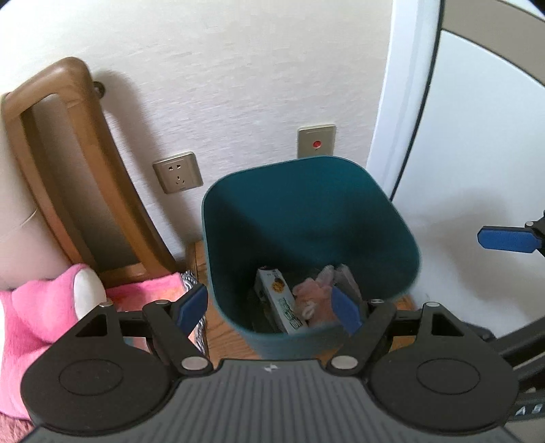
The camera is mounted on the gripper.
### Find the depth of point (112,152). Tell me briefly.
Maybe 30.5 centimeters.

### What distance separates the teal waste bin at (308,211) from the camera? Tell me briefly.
Looks like 41.1 centimeters.

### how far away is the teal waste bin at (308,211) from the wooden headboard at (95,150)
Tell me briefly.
Roughly 33.6 centimeters in a straight line.

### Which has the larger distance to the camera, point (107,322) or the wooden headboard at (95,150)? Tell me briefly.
Probably the wooden headboard at (95,150).

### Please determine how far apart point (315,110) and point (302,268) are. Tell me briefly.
Close to 30.8 centimeters.

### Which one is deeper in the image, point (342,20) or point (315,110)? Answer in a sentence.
The more distant is point (315,110).

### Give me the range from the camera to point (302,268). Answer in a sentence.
It's about 51.4 centimeters away.

